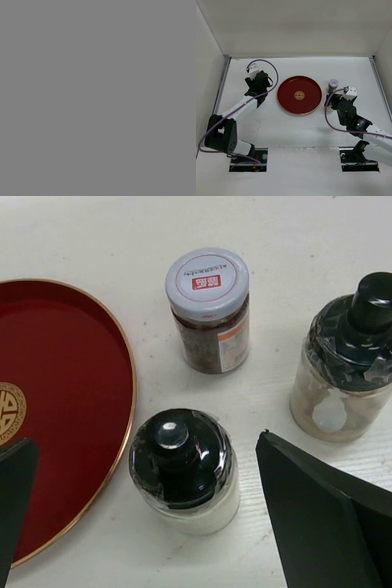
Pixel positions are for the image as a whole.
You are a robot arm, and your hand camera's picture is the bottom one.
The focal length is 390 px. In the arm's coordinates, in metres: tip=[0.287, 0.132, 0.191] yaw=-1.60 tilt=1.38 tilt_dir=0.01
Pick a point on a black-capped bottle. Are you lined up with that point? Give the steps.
Black-capped bottle: pixel (181, 468)
Going straight down, the gripper lands at: (174, 485)
Error right in the picture ≈ 0.006 m
Error up in the picture ≈ 0.005 m
Picture right, in the arm's axes = (cos(yaw), sin(yaw)) = (cos(-1.60), sin(-1.60)) = (-0.029, -1.000)
Picture up, in the arm's axes = (-sin(yaw), cos(yaw)) = (1.000, -0.029)
Move = error right × picture right + error up × picture up = 0.006 × (-0.029, -1.000) + 0.005 × (1.000, -0.029) = (0.005, -0.006) m
New position = tip + move = (0.287, 0.132) + (0.005, -0.006) = (0.292, 0.126) m
Length of the move = √(0.005² + (-0.006)²) = 0.008 m
Lined up (within 0.02 m)? 0.008 < 0.02, so yes
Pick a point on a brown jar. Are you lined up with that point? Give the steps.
Brown jar: pixel (208, 313)
Going straight down, the gripper lands at: (174, 485)
Error right in the picture ≈ 0.024 m
Error up in the picture ≈ 0.127 m
Picture right, in the arm's axes = (cos(yaw), sin(yaw)) = (cos(-1.60), sin(-1.60)) = (-0.029, -1.000)
Picture up, in the arm's axes = (-sin(yaw), cos(yaw)) = (1.000, -0.029)
Move = error right × picture right + error up × picture up = 0.024 × (-0.029, -1.000) + 0.127 × (1.000, -0.029) = (0.126, -0.028) m
New position = tip + move = (0.287, 0.132) + (0.126, -0.028) = (0.413, 0.104) m
Length of the move = √(0.126² + (-0.028)²) = 0.129 m
Lined up (within 0.02 m)? 0.129 ≥ 0.02, so no
